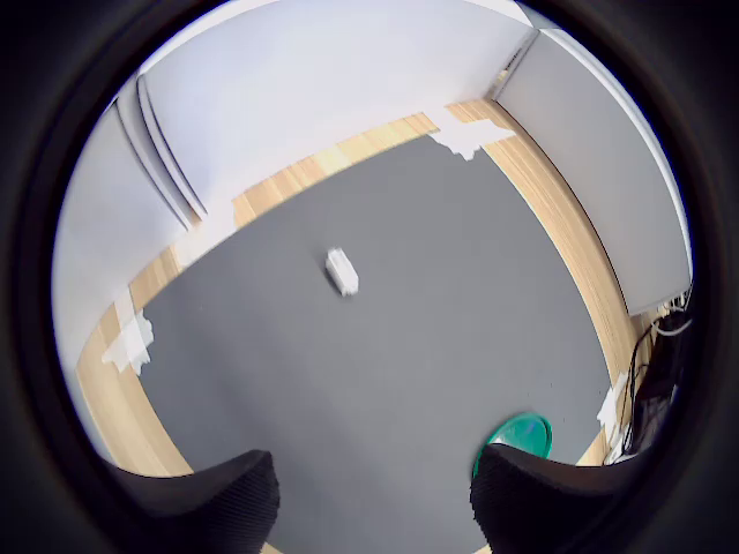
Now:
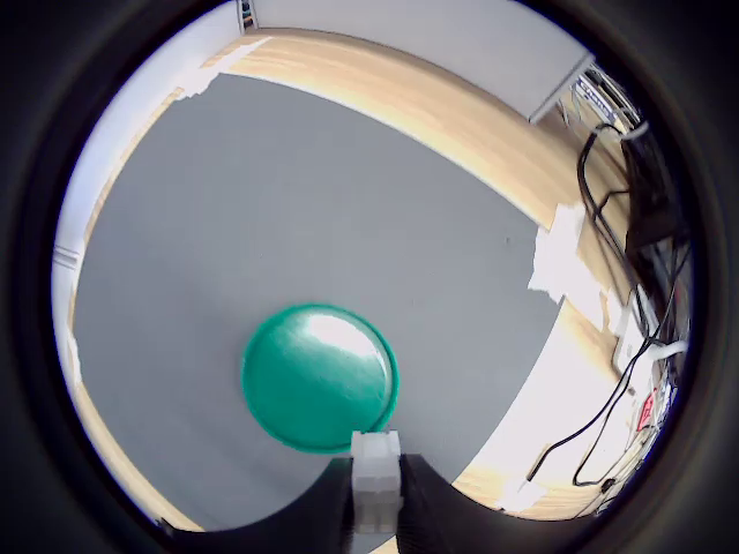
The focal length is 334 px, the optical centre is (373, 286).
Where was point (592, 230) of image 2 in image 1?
[625, 388]
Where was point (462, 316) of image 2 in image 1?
[573, 427]
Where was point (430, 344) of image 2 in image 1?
[559, 439]
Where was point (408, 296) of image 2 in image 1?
[562, 414]
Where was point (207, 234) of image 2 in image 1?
[483, 341]
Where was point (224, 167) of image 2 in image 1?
[501, 286]
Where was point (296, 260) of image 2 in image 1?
[531, 383]
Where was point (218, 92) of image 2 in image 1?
[486, 182]
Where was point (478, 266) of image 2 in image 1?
[587, 403]
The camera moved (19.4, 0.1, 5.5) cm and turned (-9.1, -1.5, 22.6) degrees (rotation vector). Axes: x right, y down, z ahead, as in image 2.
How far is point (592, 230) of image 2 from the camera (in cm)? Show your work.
Same point in image 1: (625, 388)
Lens distortion: too large to triangulate
Depth ≈ 19.2 cm
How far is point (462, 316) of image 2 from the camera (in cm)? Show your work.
Same point in image 1: (573, 427)
Lens distortion: too large to triangulate
Depth ≈ 17.7 cm
